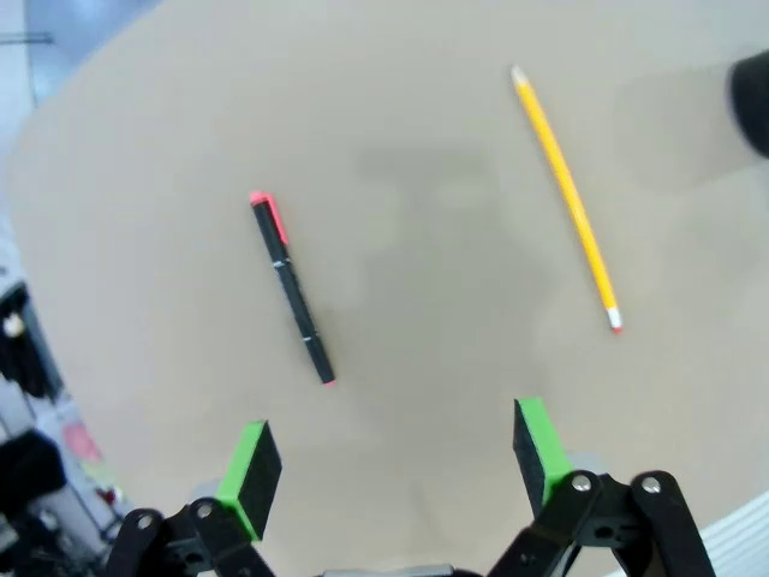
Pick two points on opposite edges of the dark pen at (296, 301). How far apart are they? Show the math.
Actual size ≈ 13.3 cm
Edge pixels: (259, 193), (325, 382)
Size in the image = sqrt((325 - 259)^2 + (382 - 193)^2) = 200 px
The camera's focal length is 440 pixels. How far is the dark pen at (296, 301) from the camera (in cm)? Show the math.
Depth = focal length * actual size / size in the image = 440 * 13.3 / 200 = 29.3 cm
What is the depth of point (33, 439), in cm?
103.7
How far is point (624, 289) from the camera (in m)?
0.261
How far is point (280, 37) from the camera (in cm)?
25.9
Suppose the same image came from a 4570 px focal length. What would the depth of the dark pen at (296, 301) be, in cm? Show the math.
Depth = focal length * actual size / size in the image = 4570 * 13.3 / 200 = 303.9 cm
